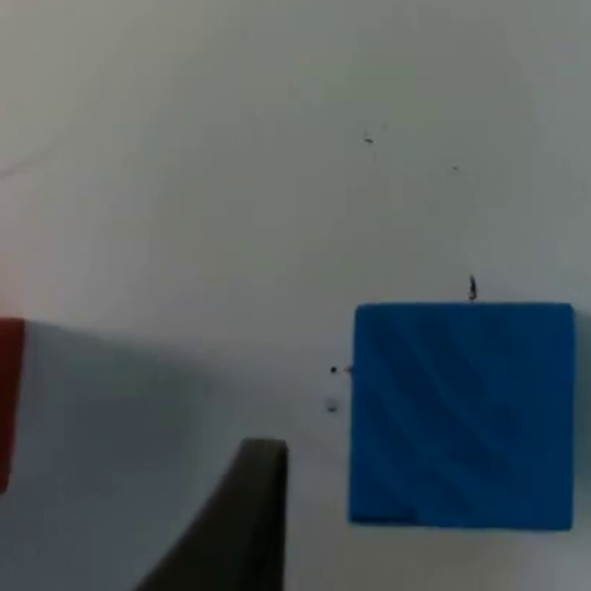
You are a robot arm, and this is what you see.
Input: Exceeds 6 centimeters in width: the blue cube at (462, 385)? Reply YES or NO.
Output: NO
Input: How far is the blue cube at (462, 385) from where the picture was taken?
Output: Roughly 20.5 centimeters
